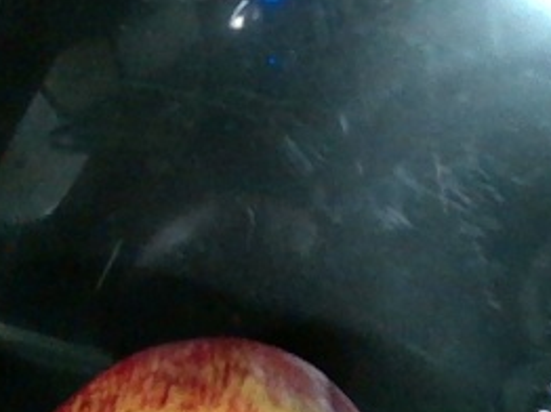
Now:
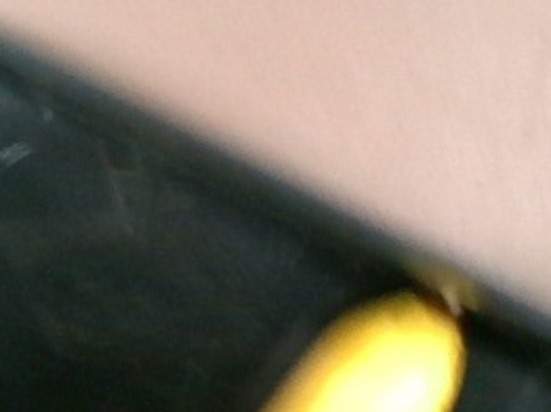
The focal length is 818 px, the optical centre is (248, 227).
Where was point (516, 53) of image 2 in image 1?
out of view
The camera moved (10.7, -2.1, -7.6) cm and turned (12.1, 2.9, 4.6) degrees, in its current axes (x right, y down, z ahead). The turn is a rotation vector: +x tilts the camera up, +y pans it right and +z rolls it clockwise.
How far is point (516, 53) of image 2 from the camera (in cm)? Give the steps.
Same point in image 1: out of view, so can't triangulate
Depth by eye ≈ 23.8 cm
